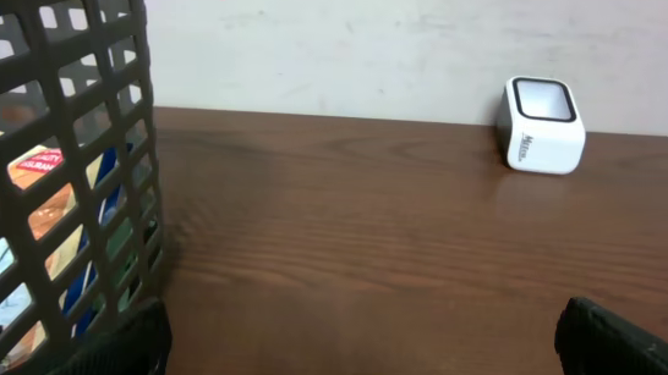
1. Is the spot at (x=9, y=274) further back in the scene than the spot at (x=176, y=337)?
Nope.
2. Distance between the spot at (x=324, y=297) and the spot at (x=510, y=20) please
Roughly 446mm.
3. Do you think the spot at (x=510, y=20) or the spot at (x=144, y=71) is closer to the camera?
the spot at (x=144, y=71)
4. Would the spot at (x=456, y=373) be farther from the viewpoint than the spot at (x=603, y=294)?
Nope.
5. How far back from the lens is the spot at (x=324, y=297)?
It's roughly 313mm from the lens.
6. Between the spot at (x=603, y=294) and the spot at (x=9, y=274), how far is it?
Straight line: 383mm.
